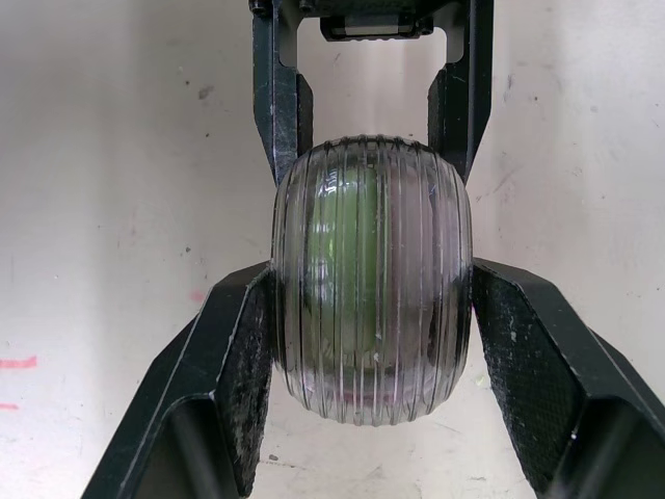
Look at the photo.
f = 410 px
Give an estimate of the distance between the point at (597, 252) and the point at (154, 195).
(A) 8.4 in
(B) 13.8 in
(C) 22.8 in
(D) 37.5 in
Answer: A
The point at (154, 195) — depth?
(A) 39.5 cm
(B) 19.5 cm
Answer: B
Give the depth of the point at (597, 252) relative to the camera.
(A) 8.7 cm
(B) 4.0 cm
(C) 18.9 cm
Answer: C
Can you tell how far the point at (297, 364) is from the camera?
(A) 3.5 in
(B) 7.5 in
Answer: A
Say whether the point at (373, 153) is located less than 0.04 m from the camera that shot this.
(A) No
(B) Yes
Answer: A
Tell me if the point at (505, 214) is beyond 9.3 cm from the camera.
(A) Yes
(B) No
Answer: A
